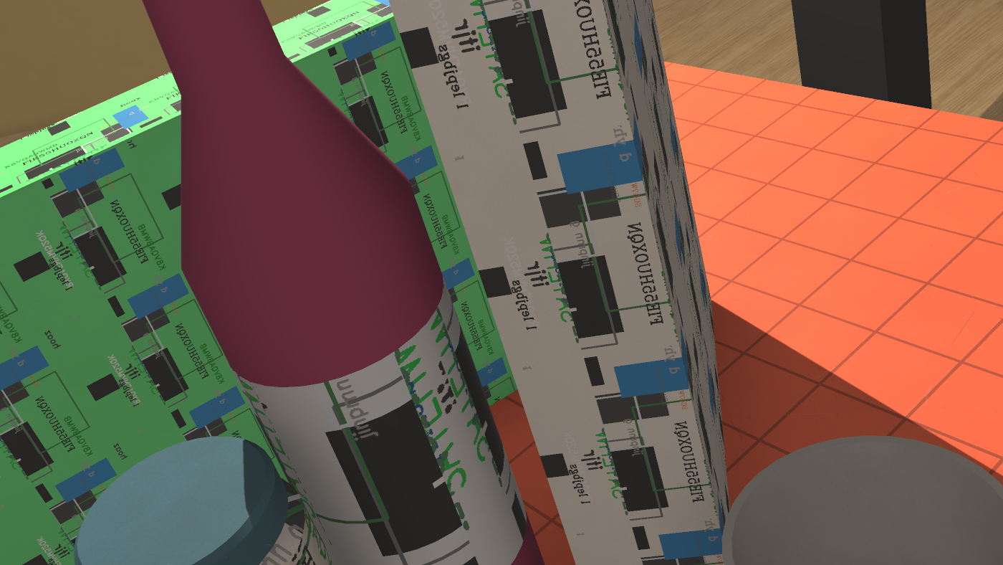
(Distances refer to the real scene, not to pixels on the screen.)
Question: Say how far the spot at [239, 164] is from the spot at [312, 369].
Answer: The straight-line distance between the spot at [239, 164] and the spot at [312, 369] is 0.066 m.

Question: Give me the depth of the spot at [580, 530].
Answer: Looking through the camera, the spot at [580, 530] is about 0.393 m away.

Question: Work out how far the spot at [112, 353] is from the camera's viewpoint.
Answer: The estimated depth of the spot at [112, 353] from the camera is 0.440 m.

